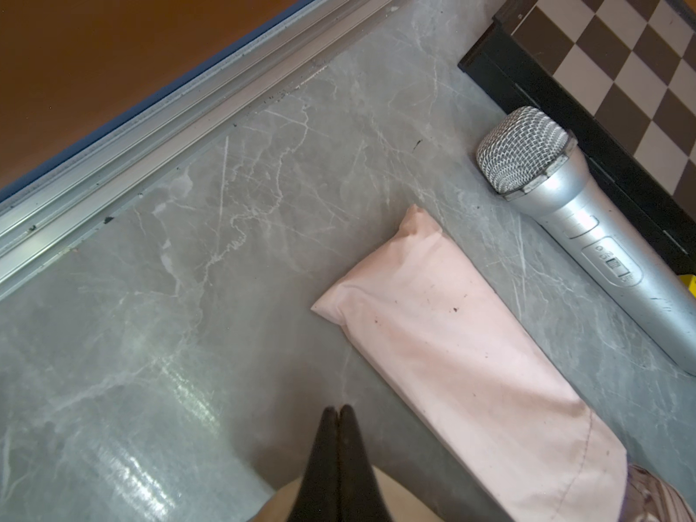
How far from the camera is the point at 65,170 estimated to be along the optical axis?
18.3 centimetres

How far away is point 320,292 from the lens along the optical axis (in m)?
0.17

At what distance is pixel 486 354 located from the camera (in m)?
0.17

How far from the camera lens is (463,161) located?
0.21m

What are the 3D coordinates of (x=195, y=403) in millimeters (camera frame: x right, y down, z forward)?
(-76, 66, 143)

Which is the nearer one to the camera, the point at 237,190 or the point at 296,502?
the point at 296,502

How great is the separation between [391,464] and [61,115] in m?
0.28

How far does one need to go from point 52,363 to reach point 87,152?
131 millimetres

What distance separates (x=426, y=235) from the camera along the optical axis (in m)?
0.16

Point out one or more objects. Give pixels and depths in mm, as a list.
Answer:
- silver microphone (587,235): 181 mm
- checkerboard (677,91): 214 mm

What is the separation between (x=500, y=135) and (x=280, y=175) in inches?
5.19

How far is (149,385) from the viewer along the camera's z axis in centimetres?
14.0

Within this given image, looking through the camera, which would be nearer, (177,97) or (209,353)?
(209,353)

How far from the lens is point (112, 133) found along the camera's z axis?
7.66 inches

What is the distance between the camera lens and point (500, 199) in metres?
0.21

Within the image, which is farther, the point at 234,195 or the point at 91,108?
the point at 91,108

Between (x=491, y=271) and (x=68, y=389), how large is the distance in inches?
9.39

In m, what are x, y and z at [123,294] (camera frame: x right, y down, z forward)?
(-0.113, 0.016, 0.144)
